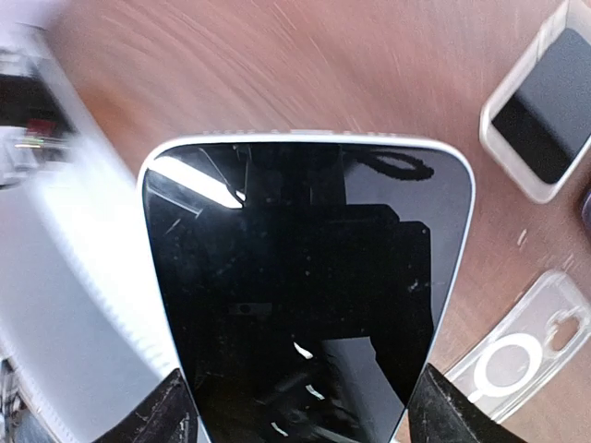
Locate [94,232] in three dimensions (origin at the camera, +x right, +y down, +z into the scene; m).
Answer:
(-0.211, 0.013, 0.274)

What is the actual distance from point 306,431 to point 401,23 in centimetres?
25.4

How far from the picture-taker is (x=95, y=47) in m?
0.268

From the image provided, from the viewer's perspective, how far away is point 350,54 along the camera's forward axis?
0.679 feet

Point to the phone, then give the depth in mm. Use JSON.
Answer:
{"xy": [304, 277], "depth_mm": 72}

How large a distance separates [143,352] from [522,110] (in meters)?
0.390

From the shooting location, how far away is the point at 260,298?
0.074 meters

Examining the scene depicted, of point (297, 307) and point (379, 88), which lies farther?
point (379, 88)

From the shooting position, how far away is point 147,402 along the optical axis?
0.067 metres

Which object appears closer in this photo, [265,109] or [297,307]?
[297,307]

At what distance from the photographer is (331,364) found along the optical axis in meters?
0.080

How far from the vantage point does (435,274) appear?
73mm

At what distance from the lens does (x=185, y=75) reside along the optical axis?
0.787ft

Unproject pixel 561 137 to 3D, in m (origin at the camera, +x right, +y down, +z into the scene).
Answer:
(0.188, -0.058, 0.165)

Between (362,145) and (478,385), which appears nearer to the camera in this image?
(362,145)

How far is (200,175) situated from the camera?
6.5 centimetres

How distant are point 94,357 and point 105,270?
12.2 centimetres
